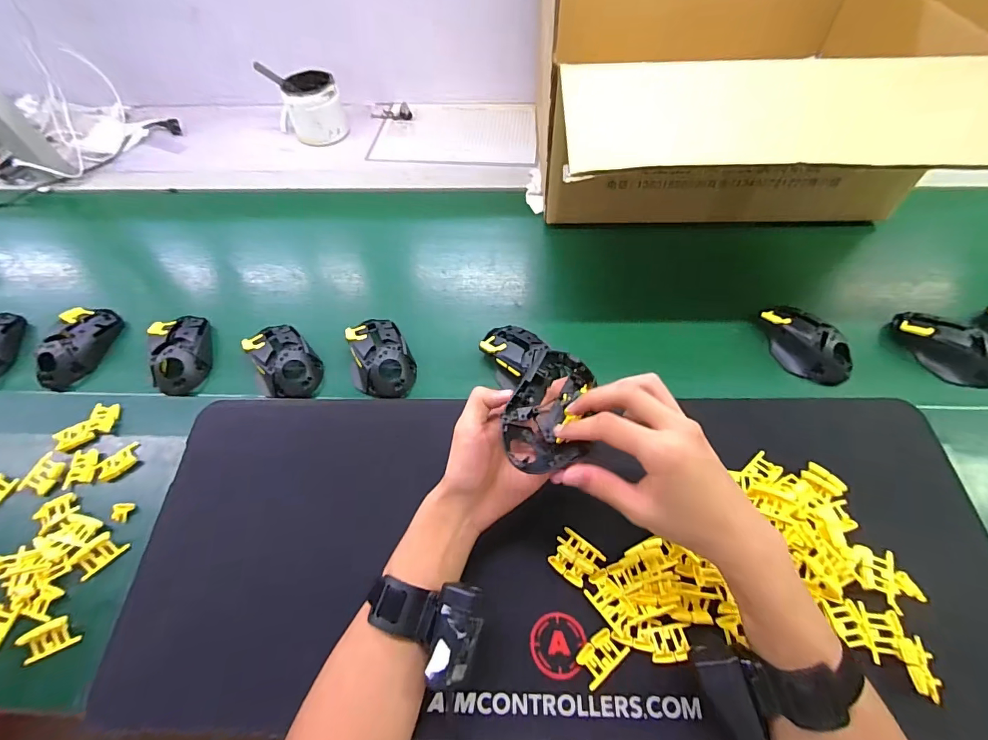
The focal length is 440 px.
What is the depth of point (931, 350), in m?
0.482
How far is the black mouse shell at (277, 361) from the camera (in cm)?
52.7
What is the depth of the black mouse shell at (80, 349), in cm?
55.9
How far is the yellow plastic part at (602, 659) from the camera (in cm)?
36.3
